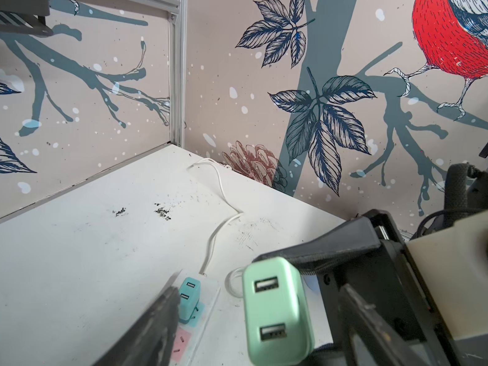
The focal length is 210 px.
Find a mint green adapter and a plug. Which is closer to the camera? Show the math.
Mint green adapter: at (280, 338), depth ≈ 9.0 cm
Plug: at (189, 290), depth ≈ 30.8 cm
Comparison: 9.0 < 30.8
Closer to the camera: mint green adapter
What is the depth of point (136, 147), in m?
0.706
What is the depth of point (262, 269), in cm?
10.4
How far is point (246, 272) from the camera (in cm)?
10.5
